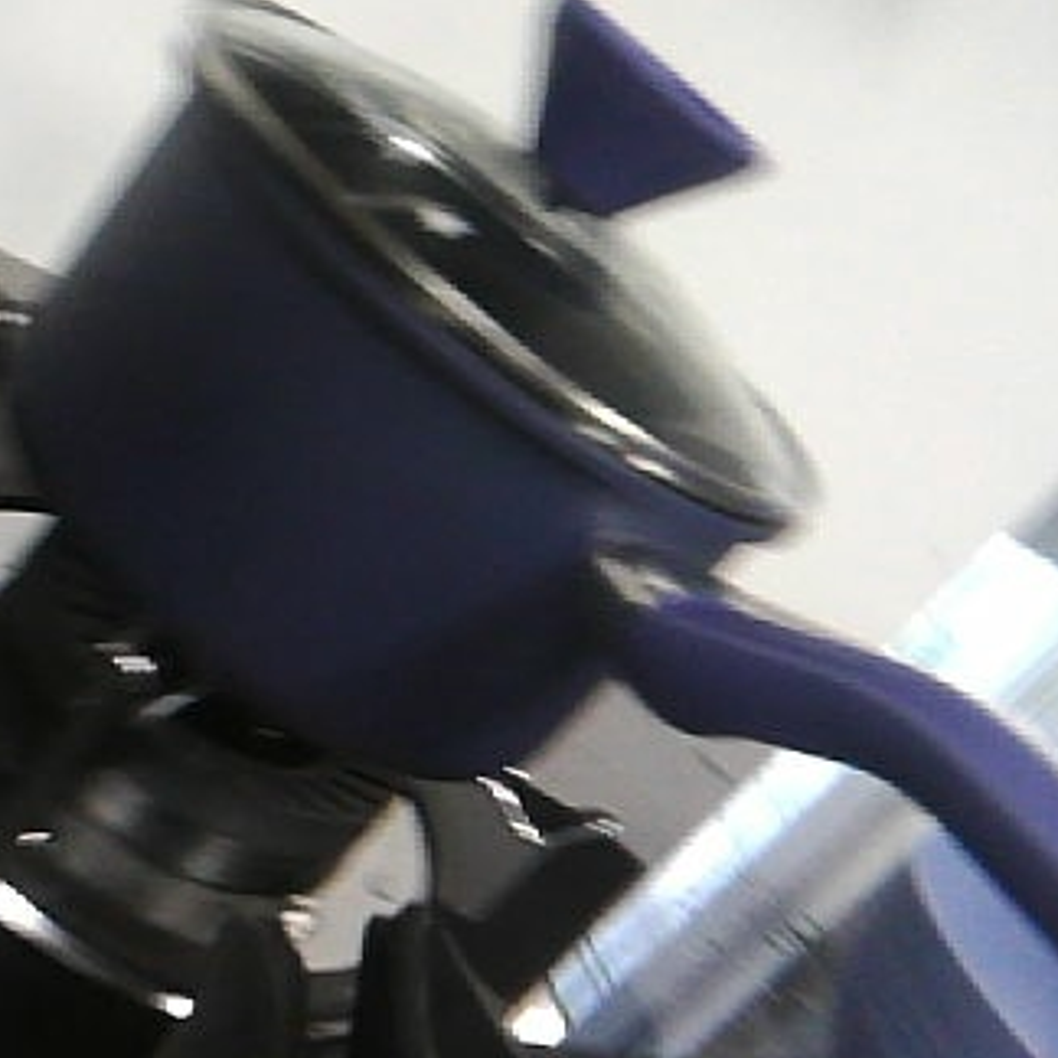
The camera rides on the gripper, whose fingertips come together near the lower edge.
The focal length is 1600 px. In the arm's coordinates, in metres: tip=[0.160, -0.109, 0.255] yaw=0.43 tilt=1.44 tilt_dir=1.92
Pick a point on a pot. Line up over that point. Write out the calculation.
Pot: at (337, 497)
Going straight down, the gripper lands: below the image
Error right in the image ≈ 0.025 m
Error up in the image ≈ 0.173 m
Image right, in the arm's axes = (cos(yaw), sin(yaw)) = (cos(0.43), sin(0.43)) = (0.909, 0.417)
Image up, in the arm's axes = (-sin(yaw), cos(yaw)) = (-0.417, 0.909)
Move = error right × image right + error up × image up = 0.025 × (0.909, 0.417) + 0.173 × (-0.417, 0.909) = (-0.049, 0.168) m
Goal = tip + move = (0.160, -0.109) + (-0.049, 0.168) = (0.111, 0.059) m
Length of the move = √((-0.049)² + 0.168²) = 0.175 m
Lined up before the move (within 0.02 m)? 0.175 ≥ 0.02, so no
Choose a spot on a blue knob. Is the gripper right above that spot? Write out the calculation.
Blue knob: at (628, 119)
Going straight down, the gripper lands: below the image
Error right in the image ≈ 0.045 m
Error up in the image ≈ 0.240 m
Image right, in the arm's axes = (cos(yaw), sin(yaw)) = (cos(0.43), sin(0.43)) = (0.909, 0.417)
Image up, in the arm's axes = (-sin(yaw), cos(yaw)) = (-0.417, 0.909)
Move = error right × image right + error up × image up = 0.045 × (0.909, 0.417) + 0.240 × (-0.417, 0.909) = (-0.059, 0.237) m
Goal = tip + move = (0.160, -0.109) + (-0.059, 0.237) = (0.101, 0.128) m
Length of the move = √((-0.059)² + 0.237²) = 0.244 m
Lined up (within 0.02 m)? 0.244 ≥ 0.02, so no
